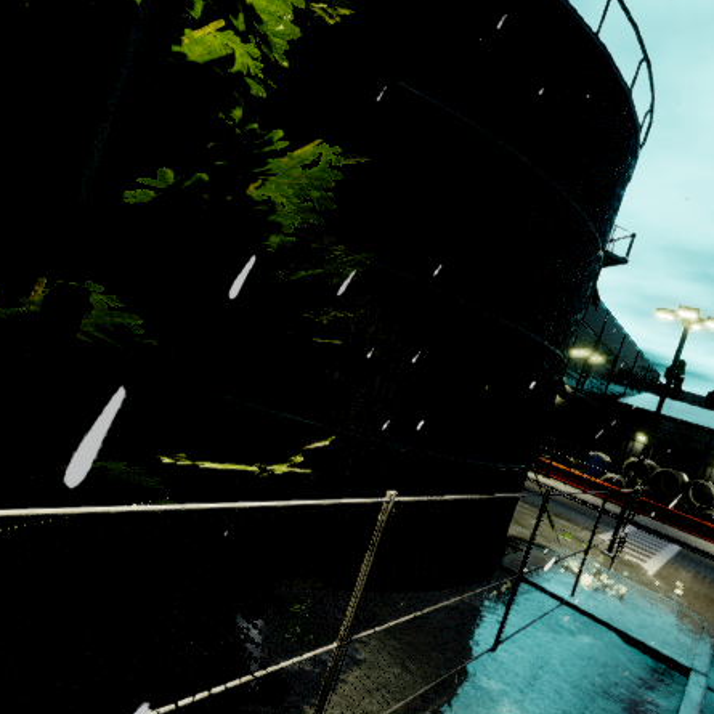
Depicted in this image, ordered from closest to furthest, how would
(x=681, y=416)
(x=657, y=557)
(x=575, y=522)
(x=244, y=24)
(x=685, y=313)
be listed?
1. (x=244, y=24)
2. (x=685, y=313)
3. (x=657, y=557)
4. (x=575, y=522)
5. (x=681, y=416)

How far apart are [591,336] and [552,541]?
96.1ft

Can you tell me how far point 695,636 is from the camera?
42.3ft

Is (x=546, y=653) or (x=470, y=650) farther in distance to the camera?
(x=546, y=653)

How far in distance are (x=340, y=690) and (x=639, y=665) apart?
8.18 meters

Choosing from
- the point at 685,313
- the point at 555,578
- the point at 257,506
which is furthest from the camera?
the point at 685,313

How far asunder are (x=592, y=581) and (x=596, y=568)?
1.78 m

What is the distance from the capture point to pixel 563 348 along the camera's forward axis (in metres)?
13.3

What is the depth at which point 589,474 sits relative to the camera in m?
40.9

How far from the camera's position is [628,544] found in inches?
924

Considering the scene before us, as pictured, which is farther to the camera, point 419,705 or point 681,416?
point 681,416

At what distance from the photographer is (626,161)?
13.0 m

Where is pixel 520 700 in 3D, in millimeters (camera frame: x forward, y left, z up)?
(7866, -2639, -5505)

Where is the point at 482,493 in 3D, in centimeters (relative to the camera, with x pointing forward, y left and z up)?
(1165, -295, -320)

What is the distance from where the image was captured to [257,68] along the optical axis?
3.89 m

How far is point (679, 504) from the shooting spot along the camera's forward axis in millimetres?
39580

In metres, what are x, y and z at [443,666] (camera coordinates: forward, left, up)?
(8.18, -1.45, -5.10)

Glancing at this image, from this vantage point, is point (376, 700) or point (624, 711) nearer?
point (376, 700)

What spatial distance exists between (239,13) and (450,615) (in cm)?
1028

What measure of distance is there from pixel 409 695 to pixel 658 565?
62.5 ft

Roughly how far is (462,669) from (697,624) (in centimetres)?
1012

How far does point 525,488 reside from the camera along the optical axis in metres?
30.3

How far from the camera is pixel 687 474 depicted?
1562 inches
